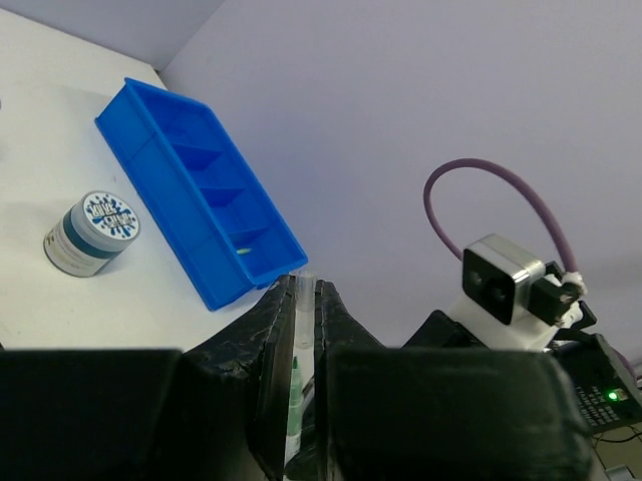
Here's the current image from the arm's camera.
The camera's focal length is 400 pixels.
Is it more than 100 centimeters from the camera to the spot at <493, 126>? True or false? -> false
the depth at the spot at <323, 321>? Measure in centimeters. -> 9.9
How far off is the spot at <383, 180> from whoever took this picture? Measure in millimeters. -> 755
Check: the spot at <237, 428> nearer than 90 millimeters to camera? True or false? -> true
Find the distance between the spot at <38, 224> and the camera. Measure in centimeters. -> 40.3
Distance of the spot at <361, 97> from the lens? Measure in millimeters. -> 742
